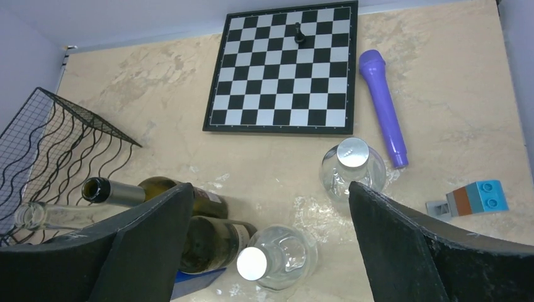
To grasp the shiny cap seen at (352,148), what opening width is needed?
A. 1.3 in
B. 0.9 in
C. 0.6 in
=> A. 1.3 in
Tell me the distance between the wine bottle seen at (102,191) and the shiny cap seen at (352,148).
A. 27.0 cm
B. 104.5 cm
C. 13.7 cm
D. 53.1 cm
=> A. 27.0 cm
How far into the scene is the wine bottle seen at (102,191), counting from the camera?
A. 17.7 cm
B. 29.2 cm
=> B. 29.2 cm
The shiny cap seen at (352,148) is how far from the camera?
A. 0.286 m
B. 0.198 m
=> A. 0.286 m
